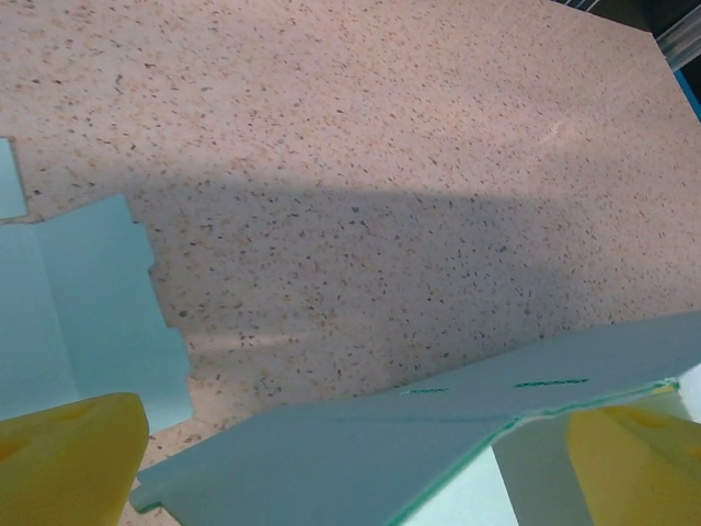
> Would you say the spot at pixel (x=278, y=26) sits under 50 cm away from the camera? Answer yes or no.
Yes.
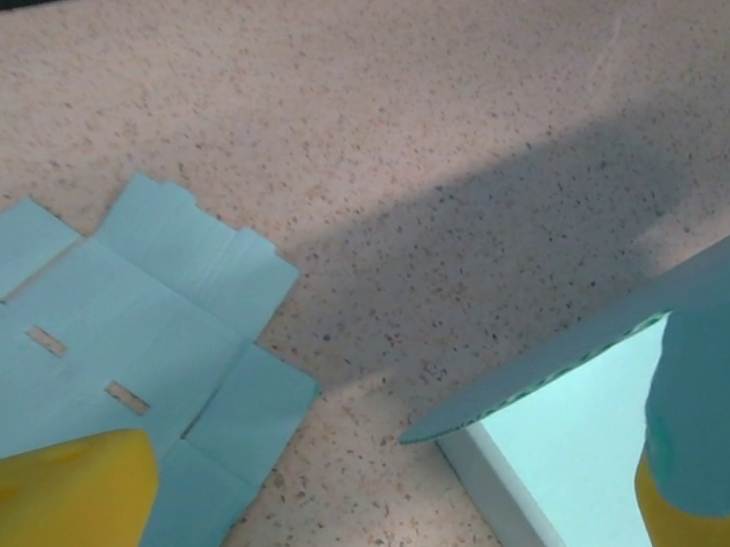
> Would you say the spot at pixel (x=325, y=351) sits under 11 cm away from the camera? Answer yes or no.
No.
